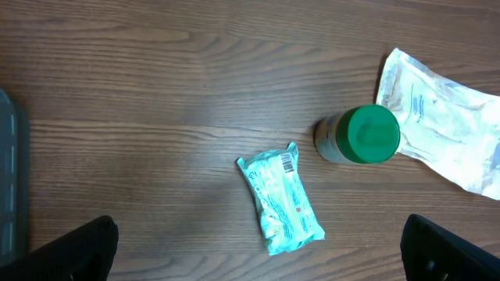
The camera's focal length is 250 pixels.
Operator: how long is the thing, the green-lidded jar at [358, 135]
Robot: Around 9.7cm.
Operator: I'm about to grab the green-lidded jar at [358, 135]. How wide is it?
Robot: Around 6.1cm.
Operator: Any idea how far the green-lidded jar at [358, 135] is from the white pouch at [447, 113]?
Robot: Around 20.0cm.
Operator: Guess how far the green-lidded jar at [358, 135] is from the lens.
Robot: Around 27.3cm.
